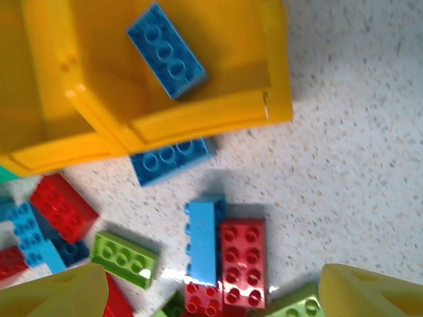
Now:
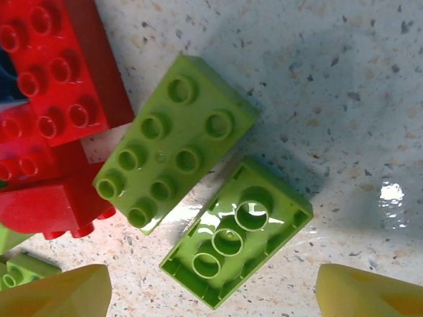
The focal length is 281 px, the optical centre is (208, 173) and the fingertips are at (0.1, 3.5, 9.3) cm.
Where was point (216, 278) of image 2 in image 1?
out of view
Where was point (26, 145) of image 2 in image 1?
[211, 298]
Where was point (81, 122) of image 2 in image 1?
[254, 304]
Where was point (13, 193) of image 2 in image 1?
out of view
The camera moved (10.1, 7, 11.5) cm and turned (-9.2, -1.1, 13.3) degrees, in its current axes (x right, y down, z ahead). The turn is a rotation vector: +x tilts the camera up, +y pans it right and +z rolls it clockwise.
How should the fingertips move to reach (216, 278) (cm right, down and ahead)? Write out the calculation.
Match in image 1: out of view, so can't triangulate
Estimated depth ≈ 12.6 cm
Right of the camera = (x - centre x) · depth / focal length = (216 - 208) · 12.6 / 281 = 0.4 cm
Down from the camera = (y - centre y) · depth / focal length = (278 - 173) · 12.6 / 281 = 4.7 cm
From the fingertips = (right, down, depth) - fingertips = (0.4, 4.7, 12.6) - (0.1, 3.5, 9.3) = (0.3, 1.2, 3.3) cm
If I closed now, would that point be between the fingertips? no
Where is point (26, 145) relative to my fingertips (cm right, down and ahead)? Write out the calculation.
Match in image 1: (211, 298)
Lens distortion: small
Corrected for the turn = (211, 298) rotated by (9.2, 1.1, -13.3) degrees = (238, 243)
Shift in x = 238 - 26 = 212 px
Pixels from centre = 238 - 208 = 30 px
Depth = (focal length · move right - pixels from centre · move ahead) / shift = (281 · 10.1 - 30 · 11.5) / 212 = (2838.1 - 345) / 212 = 2493.1 / 212 = 11.8 cm
Right of the camera = (x - centre x) · depth / focal length = (26 - 208) · 11.8 / 281 = -7.6 cm
Down from the camera = (y - centre y) · depth / focal length = (145 - 173) · 11.8 / 281 = -1.2 cm
From the fingertips = (right, down, depth) - fingertips = (-7.6, -1.2, 11.8) - (0.1, 3.5, 9.3) = (-7.7, -4.7, 2.5) cm
If I closed now, would that point be between the fingertips? no
